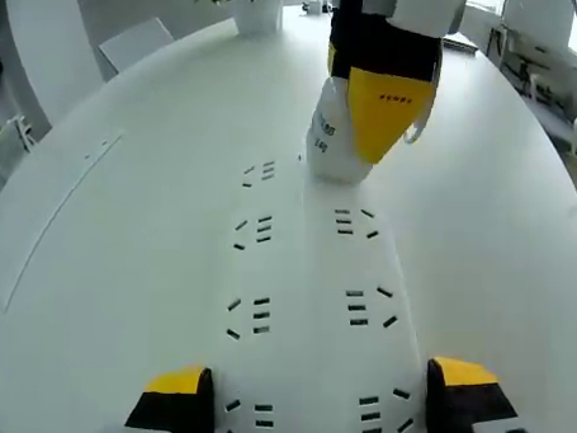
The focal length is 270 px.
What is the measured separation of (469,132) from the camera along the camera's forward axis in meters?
0.221

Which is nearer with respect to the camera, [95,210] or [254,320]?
[254,320]

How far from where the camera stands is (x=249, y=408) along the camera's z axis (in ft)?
0.258

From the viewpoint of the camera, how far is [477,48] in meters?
0.428

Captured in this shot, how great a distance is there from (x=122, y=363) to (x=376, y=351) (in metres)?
0.148

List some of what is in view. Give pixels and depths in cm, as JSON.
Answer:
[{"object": "white charger", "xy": [332, 144], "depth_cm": 13.4}, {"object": "power strip", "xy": [308, 320], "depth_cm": 9.7}, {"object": "white desk", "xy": [88, 230], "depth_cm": 20.6}]

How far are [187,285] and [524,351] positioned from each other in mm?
208

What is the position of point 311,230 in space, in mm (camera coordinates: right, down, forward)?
(11, 7, 128)

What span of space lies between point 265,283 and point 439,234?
11.4 cm

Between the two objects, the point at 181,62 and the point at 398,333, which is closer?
the point at 398,333

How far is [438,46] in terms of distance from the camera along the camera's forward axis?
67mm

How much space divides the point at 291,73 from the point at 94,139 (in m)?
0.337

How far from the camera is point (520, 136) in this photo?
0.705 feet

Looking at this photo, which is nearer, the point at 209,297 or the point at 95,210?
the point at 209,297

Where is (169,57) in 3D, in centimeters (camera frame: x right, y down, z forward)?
(-36.3, -47.7, 64.2)

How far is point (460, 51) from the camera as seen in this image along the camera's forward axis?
451mm

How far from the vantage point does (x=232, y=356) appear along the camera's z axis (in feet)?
0.310

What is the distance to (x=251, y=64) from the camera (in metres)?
0.415
